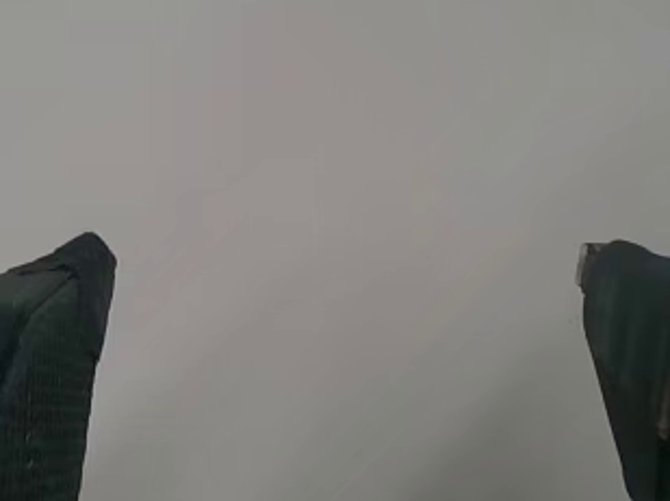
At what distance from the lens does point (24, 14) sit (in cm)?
26.1

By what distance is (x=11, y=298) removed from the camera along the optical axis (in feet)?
0.25

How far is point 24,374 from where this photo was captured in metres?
0.07

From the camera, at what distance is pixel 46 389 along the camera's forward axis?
7.6cm

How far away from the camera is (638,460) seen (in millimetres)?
89

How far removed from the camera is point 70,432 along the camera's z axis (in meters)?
0.08

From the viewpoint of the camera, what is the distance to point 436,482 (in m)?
0.12

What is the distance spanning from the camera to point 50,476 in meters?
0.08
